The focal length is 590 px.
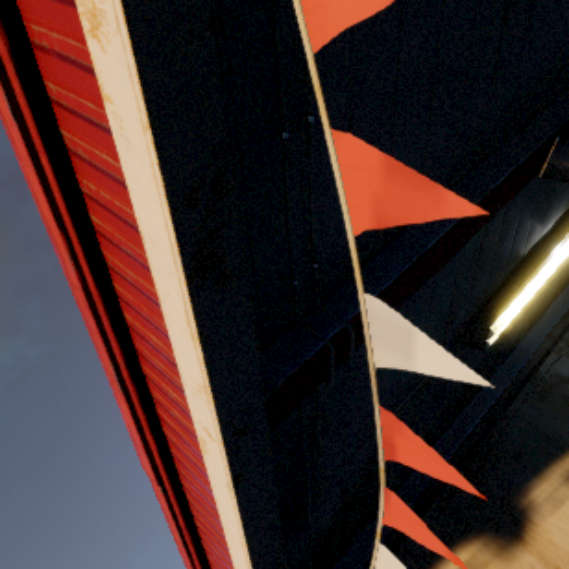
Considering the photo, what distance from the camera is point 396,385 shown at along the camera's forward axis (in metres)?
4.73

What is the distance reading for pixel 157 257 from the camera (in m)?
1.80

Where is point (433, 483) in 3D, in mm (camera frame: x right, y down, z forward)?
(1457, 1963, 6303)

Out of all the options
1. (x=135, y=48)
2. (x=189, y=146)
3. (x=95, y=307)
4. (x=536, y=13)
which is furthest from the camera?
(x=536, y=13)

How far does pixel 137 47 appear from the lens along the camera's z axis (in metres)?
1.24

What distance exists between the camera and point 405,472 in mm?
6226

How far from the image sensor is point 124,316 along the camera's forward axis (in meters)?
2.49

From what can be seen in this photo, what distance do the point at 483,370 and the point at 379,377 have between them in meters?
2.81

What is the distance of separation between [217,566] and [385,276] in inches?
95.4

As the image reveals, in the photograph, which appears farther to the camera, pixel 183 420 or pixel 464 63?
pixel 464 63

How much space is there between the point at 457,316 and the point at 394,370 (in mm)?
922

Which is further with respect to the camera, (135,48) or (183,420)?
(183,420)

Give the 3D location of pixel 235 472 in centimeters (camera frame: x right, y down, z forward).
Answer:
(-22, 79, 261)

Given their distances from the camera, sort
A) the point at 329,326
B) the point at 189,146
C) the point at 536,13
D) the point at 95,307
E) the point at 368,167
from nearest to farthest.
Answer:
1. the point at 368,167
2. the point at 189,146
3. the point at 95,307
4. the point at 329,326
5. the point at 536,13

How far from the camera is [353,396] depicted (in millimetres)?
4150

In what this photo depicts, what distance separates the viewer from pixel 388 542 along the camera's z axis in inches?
233

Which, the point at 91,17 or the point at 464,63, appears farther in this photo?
the point at 464,63

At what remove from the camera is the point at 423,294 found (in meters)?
4.26

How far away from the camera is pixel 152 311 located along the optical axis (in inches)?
86.3

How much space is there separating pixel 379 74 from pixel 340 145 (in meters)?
1.34

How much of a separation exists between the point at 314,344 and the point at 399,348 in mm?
1201

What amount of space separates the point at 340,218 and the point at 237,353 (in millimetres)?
1026

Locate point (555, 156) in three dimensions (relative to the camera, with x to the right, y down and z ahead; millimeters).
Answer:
(1854, -910, 4229)
